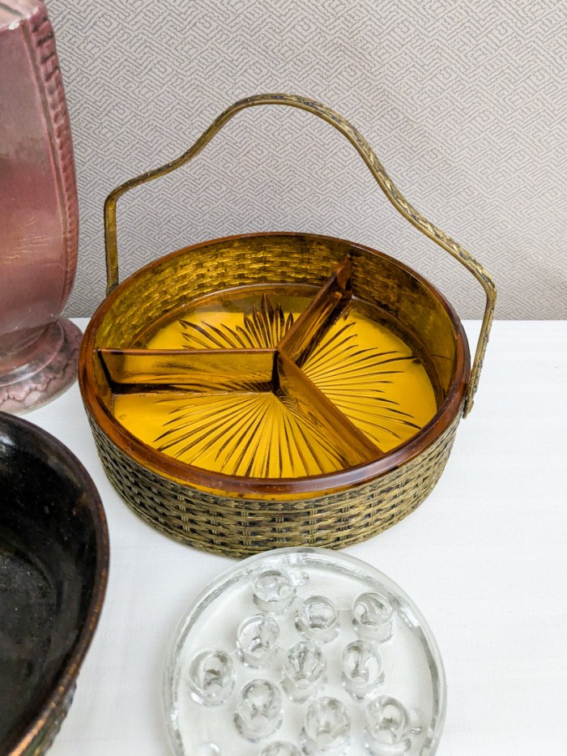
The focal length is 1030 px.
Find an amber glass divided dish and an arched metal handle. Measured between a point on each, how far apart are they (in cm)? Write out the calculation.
Amber glass divided dish: pixel (277, 380), depth ≈ 57.6 cm
Arched metal handle: pixel (373, 171), depth ≈ 51.8 cm
Offset in the image plane ≈ 11.6 cm
Depth offset = 57.6 - 51.8 = 5.8 cm
Total distance = √(offset in the image plane² + depth offset²) = √(11.6² + 5.8²) = 13.0 cm
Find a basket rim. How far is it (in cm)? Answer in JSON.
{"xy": [270, 484], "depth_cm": 47.8}
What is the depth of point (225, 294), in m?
0.645
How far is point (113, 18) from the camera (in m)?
0.592
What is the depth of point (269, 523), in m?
0.494
